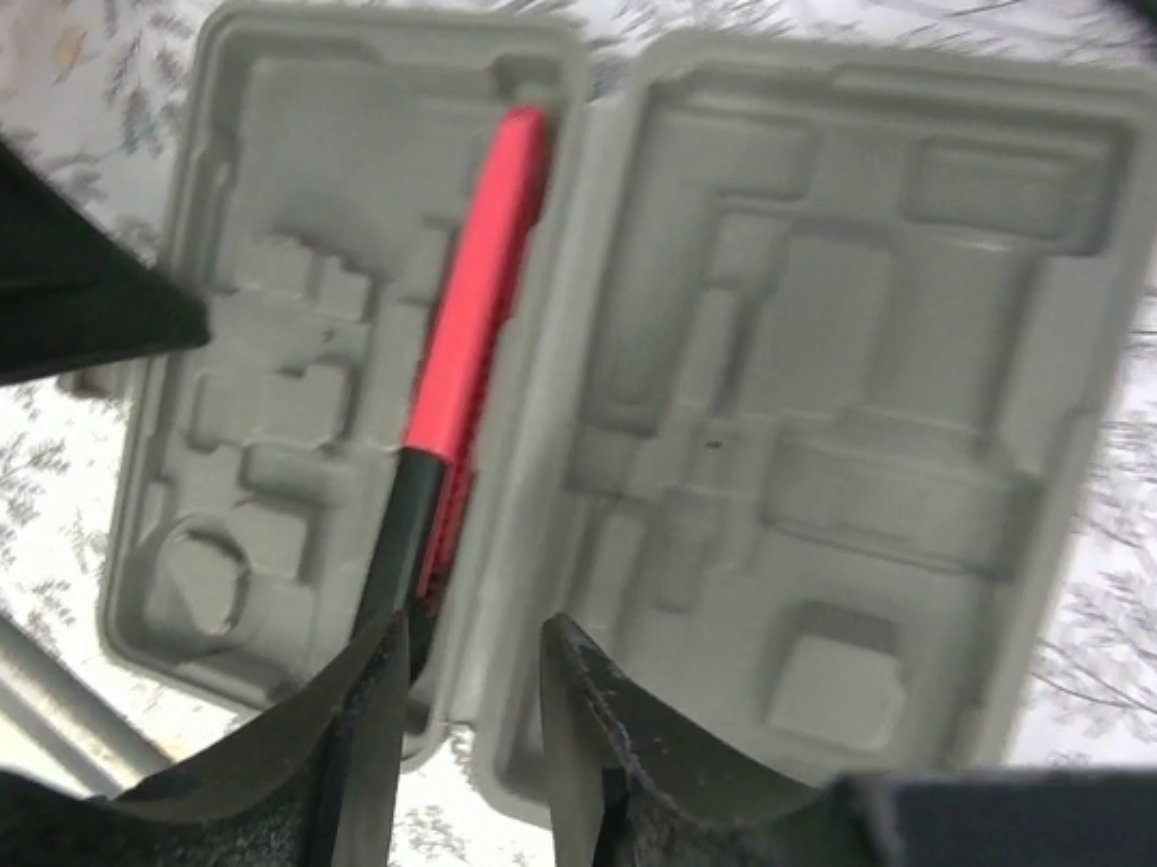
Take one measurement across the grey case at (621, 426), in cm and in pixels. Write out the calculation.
Real span ≈ 26.0 cm
Opposite edges: (137, 379), (1085, 471)
Span in the image = sqrt((1085 - 137)^2 + (471 - 379)^2) = 952 px
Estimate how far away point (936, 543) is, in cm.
20.3
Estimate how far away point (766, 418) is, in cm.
21.0
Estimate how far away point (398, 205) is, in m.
0.248
